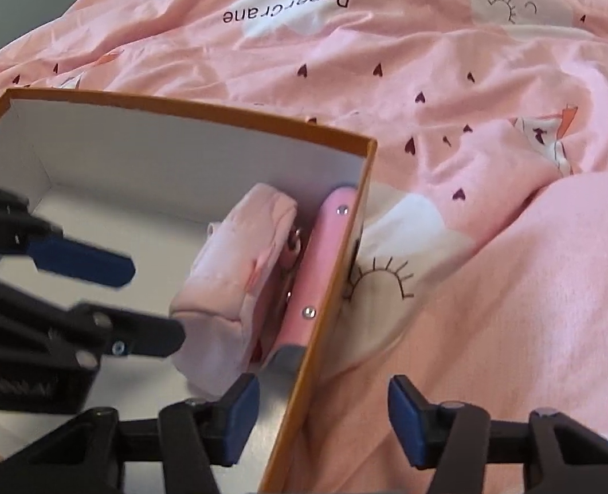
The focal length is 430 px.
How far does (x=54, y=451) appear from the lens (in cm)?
6.6

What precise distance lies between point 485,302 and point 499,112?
0.247 m

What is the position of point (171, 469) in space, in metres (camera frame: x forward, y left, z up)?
(0.065, 0.024, -0.038)

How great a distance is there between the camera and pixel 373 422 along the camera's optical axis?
0.729ft

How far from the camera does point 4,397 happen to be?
89 millimetres

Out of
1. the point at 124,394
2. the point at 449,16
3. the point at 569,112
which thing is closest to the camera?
the point at 124,394

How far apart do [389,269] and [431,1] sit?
0.417 meters

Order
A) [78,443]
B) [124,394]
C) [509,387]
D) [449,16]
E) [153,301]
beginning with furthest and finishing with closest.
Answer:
[449,16], [153,301], [124,394], [509,387], [78,443]

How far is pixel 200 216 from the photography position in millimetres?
331

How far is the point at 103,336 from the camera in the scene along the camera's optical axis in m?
0.132

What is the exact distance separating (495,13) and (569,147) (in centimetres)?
30.9

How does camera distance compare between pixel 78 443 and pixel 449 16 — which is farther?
pixel 449 16

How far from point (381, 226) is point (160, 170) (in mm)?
170

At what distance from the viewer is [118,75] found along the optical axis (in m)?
0.454

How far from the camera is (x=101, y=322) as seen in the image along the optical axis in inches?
5.38

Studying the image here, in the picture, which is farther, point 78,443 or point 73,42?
point 73,42

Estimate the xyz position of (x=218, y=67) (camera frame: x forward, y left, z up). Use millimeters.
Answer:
(458, 99, 207)

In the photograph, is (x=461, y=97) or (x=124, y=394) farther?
(x=461, y=97)

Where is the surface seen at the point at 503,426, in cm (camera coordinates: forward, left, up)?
(8.6, -4.6, -4.1)

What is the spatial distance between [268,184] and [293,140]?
1.66 inches

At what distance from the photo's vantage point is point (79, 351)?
113 mm

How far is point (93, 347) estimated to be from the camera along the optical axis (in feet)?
0.423

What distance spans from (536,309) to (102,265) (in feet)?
0.705
